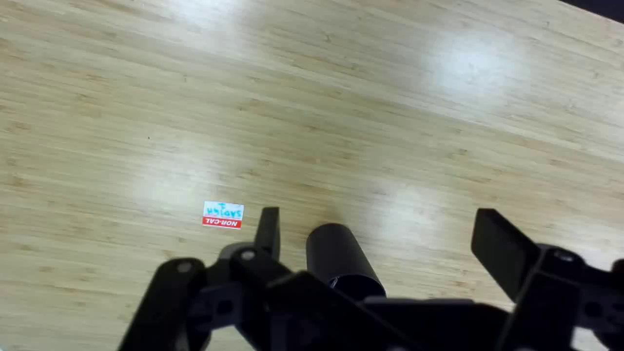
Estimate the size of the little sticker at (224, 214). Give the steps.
Actual size ≈ 5.0 cm
Edges: (203, 212), (242, 217)
Size in pixels = √((242 − 203)² + (217 − 212)²) = 39 px
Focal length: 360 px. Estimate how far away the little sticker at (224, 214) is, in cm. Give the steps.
Depth = focal length × actual size / size in pixels = 360 × 5.0 / 39 = 46.2 cm
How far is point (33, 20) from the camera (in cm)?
36.0
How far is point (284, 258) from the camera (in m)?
0.515
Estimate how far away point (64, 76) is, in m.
0.383
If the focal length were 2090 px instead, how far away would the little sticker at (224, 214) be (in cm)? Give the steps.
Depth = focal length × actual size / size in pixels = 2090 × 5.0 / 39 = 267.9 cm
